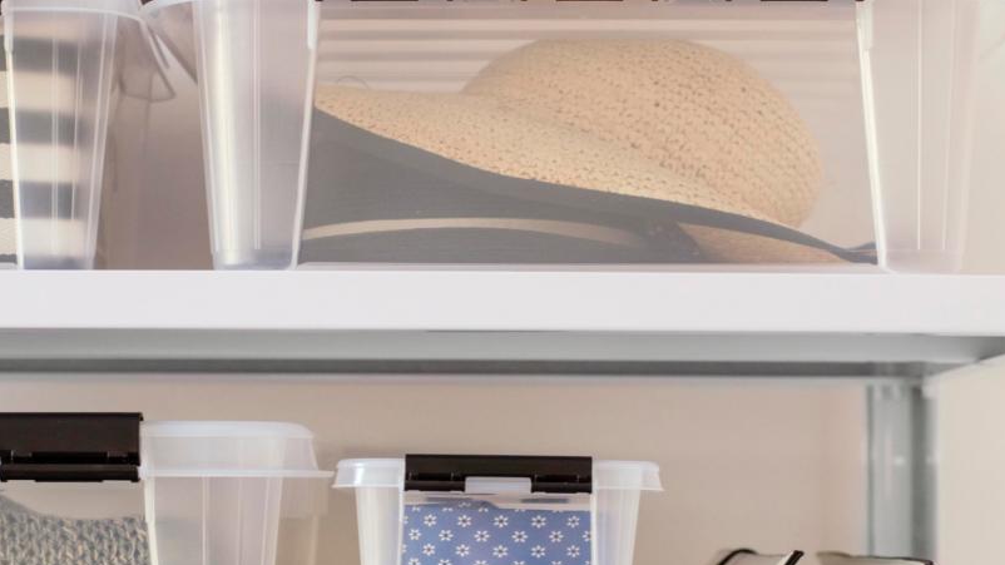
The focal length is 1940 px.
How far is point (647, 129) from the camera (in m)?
1.072
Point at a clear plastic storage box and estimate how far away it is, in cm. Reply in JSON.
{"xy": [588, 98], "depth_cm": 107.2}
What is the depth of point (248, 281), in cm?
103.9
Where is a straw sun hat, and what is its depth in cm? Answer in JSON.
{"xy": [600, 150], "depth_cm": 106.8}
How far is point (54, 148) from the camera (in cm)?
106.9
